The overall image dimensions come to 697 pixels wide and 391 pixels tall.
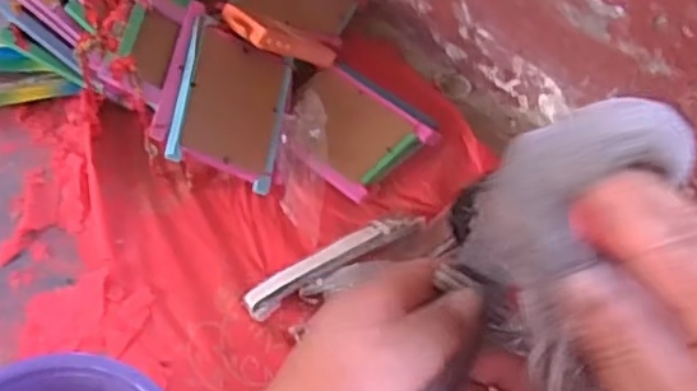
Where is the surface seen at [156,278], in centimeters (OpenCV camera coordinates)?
(-25.4, 10.9, 96.3)

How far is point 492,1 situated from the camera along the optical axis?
112.4 centimetres

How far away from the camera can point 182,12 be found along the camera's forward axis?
1.08 metres

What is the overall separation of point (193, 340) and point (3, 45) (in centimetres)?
60.0

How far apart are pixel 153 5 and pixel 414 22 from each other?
1.504ft

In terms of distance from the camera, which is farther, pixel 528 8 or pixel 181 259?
pixel 528 8

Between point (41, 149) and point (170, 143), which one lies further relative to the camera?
point (41, 149)

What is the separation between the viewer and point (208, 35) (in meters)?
1.08

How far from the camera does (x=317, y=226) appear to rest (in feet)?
3.32

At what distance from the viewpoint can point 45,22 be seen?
1114 mm

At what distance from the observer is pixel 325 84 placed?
114.3cm

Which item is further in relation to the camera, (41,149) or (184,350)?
(41,149)

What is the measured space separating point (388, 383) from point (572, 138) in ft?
0.35

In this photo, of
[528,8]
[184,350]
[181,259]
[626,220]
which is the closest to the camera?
[626,220]

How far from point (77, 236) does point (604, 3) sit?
2.440ft

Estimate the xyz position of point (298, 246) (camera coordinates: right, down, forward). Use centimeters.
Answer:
(-6.8, 6.9, 100.3)

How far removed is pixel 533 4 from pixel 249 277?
535mm

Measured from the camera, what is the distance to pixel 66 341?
898 mm

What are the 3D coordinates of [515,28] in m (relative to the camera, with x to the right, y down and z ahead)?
(0.235, -0.236, 1.121)

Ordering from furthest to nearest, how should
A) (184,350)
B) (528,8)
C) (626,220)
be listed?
1. (528,8)
2. (184,350)
3. (626,220)

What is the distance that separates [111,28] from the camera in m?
1.05

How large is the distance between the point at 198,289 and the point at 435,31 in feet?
1.94

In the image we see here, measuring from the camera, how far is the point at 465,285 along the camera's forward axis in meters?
0.30
